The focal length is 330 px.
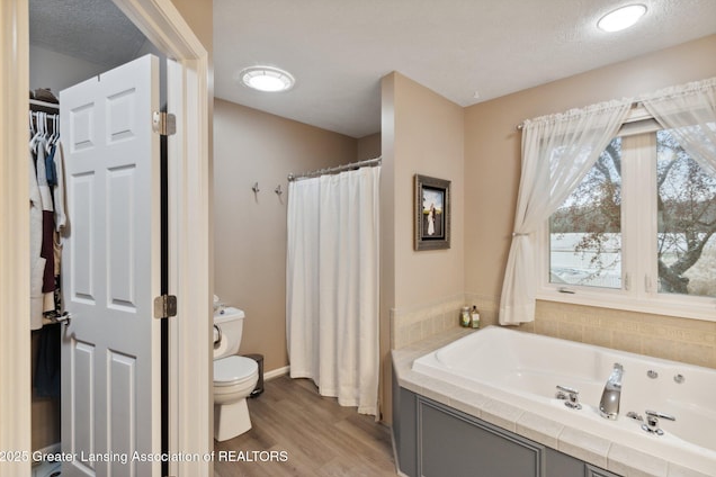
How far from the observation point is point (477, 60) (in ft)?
6.93

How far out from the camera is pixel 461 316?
2.85 metres

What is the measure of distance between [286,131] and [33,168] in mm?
1915

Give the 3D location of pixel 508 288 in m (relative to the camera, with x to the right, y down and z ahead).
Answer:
(1.17, 0.39, 2.55)

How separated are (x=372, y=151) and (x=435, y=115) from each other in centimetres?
122

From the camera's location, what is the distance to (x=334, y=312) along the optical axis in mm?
2825

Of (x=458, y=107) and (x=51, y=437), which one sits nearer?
(x=51, y=437)

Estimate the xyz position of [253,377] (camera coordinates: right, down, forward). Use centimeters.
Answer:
(-71, 94, 221)

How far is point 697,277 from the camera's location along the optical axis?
77.9 inches

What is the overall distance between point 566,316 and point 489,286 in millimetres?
586

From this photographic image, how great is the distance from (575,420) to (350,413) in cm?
161

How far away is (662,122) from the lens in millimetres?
1969

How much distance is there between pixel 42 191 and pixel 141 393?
1.11 metres

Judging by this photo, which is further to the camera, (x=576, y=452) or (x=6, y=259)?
(x=576, y=452)

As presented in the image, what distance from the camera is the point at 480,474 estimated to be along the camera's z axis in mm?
1529

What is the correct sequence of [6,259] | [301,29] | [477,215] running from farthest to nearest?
[477,215]
[301,29]
[6,259]

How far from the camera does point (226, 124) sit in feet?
8.99

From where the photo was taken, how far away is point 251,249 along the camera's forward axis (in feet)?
9.65

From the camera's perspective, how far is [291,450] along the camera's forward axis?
207 centimetres

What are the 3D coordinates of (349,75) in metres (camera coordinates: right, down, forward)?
(-0.06, -1.15, 2.29)

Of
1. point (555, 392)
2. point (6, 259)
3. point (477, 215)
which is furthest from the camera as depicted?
point (477, 215)

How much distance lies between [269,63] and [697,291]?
3.03 m

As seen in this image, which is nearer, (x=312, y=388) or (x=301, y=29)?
(x=301, y=29)
